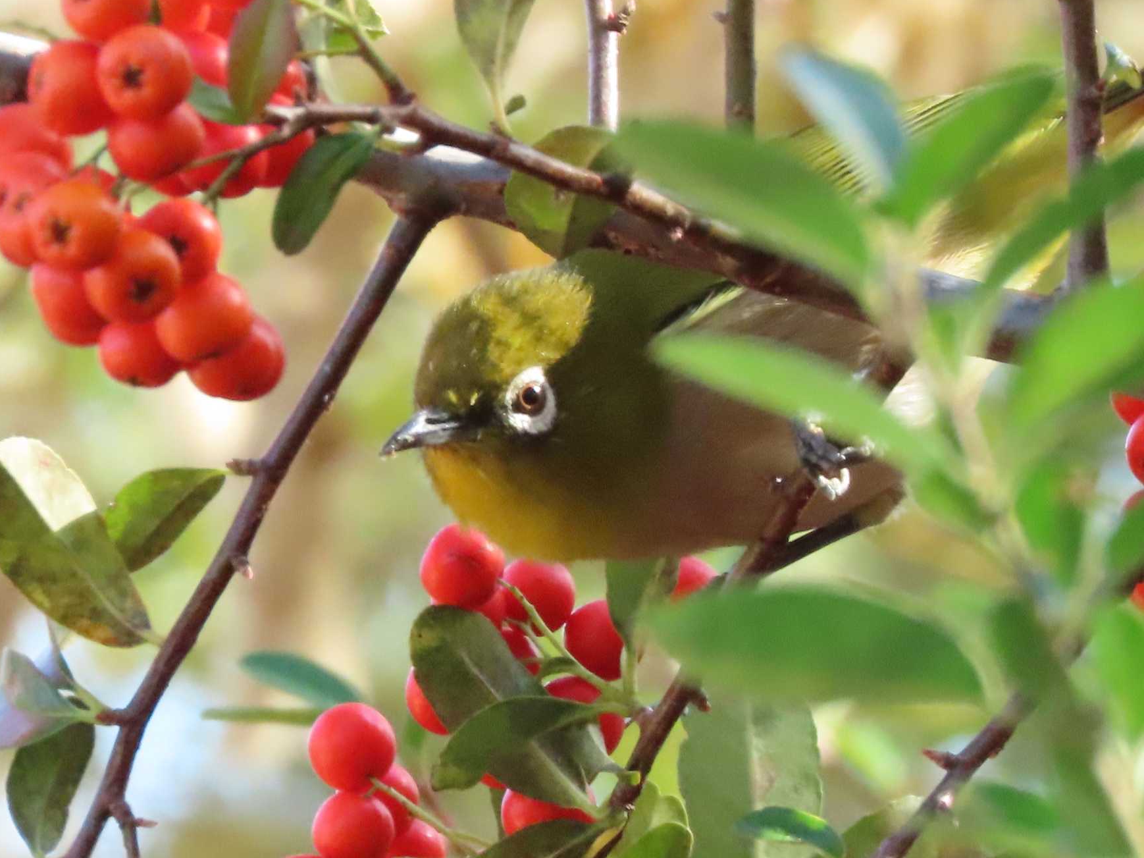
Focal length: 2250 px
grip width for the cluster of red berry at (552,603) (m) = 0.027
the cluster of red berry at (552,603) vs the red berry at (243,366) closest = red berry
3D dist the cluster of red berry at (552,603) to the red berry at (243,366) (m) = 0.048
